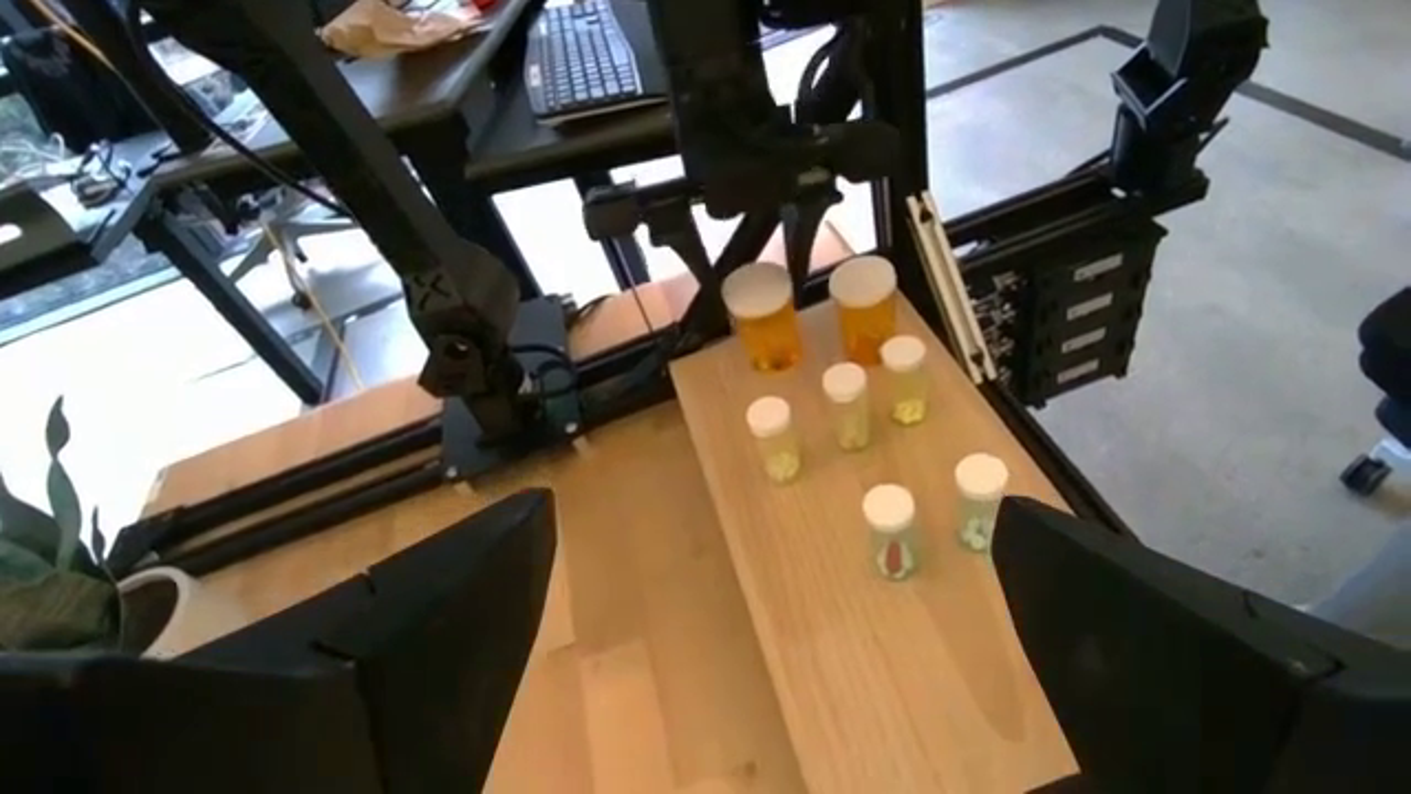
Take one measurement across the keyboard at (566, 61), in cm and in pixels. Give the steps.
True size ≈ 14.9 cm
Edges: (525, 71), (630, 48)
Apparent size = √((630 − 525)² + (71 − 48)²) = 107 px
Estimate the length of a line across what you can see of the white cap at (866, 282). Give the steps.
True size ≈ 4.6 cm
Edges: (830, 282), (896, 282)
Apparent size = 896 − 830 = 66 px
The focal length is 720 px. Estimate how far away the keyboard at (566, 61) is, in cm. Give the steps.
Distance = focal length × true size ÷ apparent size = 720 × 14.9 ÷ 107 = 100.3 cm
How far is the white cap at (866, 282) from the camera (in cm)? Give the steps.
Distance = focal length × true size ÷ apparent size = 720 × 4.6 ÷ 66 = 50.2 cm
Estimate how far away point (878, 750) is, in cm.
35.1
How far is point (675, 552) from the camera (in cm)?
51.8
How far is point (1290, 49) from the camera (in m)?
2.24
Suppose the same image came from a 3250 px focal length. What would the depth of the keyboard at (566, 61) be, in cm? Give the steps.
Distance = focal length × true size ÷ apparent size = 3250 × 14.9 ÷ 107 = 452.6 cm
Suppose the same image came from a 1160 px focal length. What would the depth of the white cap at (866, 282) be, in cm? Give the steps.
Distance = focal length × true size ÷ apparent size = 1160 × 4.6 ÷ 66 = 80.8 cm
